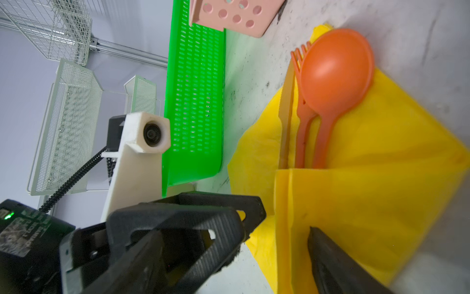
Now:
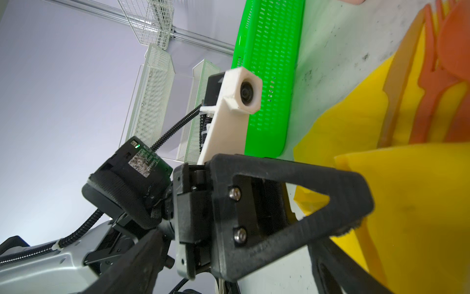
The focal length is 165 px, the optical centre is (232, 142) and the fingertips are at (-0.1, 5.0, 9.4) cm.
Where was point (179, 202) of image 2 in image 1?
[68, 281]
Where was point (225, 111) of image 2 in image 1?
[129, 156]
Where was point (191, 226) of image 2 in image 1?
out of view
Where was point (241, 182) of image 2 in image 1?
[142, 236]
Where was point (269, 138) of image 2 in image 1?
[205, 158]
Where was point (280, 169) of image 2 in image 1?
[176, 216]
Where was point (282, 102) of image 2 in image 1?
[213, 121]
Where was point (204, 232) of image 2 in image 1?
out of view
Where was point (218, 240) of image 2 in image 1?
out of view
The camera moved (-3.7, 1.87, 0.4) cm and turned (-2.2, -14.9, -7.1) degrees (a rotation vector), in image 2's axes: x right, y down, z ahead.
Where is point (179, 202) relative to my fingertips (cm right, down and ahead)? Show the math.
In image 1: (68, 281)
Lens distortion: small
With the camera's turn undone = (68, 281) rotated by (2.2, 14.9, 7.1) degrees = (128, 232)
Disparity in x = 128 - 179 = -51 px
Pixels from centre = 128 - 232 = -104 px
Depth = (focal length × move right - pixels from centre × move ahead) / disparity = (165 × (-3.7) - (-104) × 0.4) / (-51) = (-610.5 - (-41.6)) / (-51) = -568.9 / (-51) = 11.2 cm
Right of the camera ≈ -3.6 cm
Down from the camera ≈ 3.8 cm
Offset = (right, down, depth) - fingertips = (-3.6, 3.8, 11.2) - (-0.1, 5.0, 9.4) = (-3.5, -1.2, 1.8) cm
Would closing now pinch that exact spot? no
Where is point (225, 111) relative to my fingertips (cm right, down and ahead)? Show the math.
In image 1: (129, 156)
Lens distortion: small
With the camera's turn undone = (129, 156) rotated by (2.2, 14.9, 7.1) degrees = (181, 140)
Disparity in x = 181 - 225 = -44 px
Pixels from centre = 181 - 232 = -51 px
Depth = (focal length × move right - pixels from centre × move ahead) / disparity = (165 × (-3.7) - (-51) × 0.4) / (-44) = (-610.5 - (-20.4)) / (-44) = -590.1 / (-44) = 13.4 cm
Right of the camera = (x - centre x) × depth / focal length = (225 - 232) × 13.4 / 165 = -0.6 cm
Down from the camera = (y - centre y) × depth / focal length = (111 - 142) × 13.4 / 165 = -2.5 cm
Offset = (right, down, depth) - fingertips = (-0.6, -2.5, 13.4) - (-0.1, 5.0, 9.4) = (-0.5, -7.5, 4.0) cm
Would closing now pinch that exact spot? no
